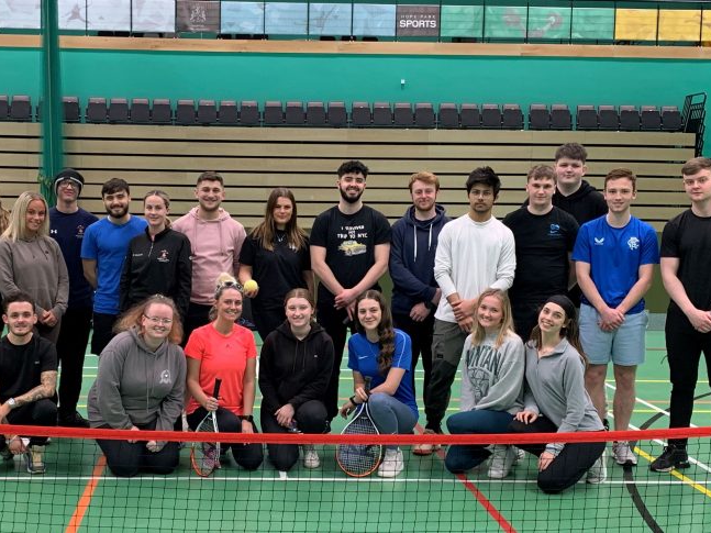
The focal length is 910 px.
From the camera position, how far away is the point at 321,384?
19.4 feet

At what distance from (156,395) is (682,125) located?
1804cm

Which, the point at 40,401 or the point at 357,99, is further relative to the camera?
the point at 357,99

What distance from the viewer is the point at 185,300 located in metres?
6.13

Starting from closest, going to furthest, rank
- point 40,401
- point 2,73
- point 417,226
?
point 40,401, point 417,226, point 2,73

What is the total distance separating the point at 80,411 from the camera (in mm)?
7476

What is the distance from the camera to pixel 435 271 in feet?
20.0

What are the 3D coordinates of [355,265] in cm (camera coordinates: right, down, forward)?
(-1, -1, 624)

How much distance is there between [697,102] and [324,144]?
848 cm

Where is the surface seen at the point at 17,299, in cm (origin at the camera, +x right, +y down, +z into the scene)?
(-209, 20, 542)

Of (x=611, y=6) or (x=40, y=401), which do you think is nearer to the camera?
(x=40, y=401)

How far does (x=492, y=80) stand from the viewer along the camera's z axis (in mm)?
20526

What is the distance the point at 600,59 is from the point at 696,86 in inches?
89.4

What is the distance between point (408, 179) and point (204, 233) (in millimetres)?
13693

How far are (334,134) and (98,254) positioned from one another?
1369 cm

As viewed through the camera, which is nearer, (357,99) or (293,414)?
(293,414)

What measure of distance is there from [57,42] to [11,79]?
331 cm

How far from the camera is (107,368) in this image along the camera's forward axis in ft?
17.5

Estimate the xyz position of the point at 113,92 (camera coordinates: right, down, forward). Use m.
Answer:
(-5.26, -3.78, 19.29)

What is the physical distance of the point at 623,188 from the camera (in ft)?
18.7

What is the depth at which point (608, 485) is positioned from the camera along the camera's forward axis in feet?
18.7

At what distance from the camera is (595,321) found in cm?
587

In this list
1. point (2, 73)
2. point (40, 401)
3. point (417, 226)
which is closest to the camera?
point (40, 401)
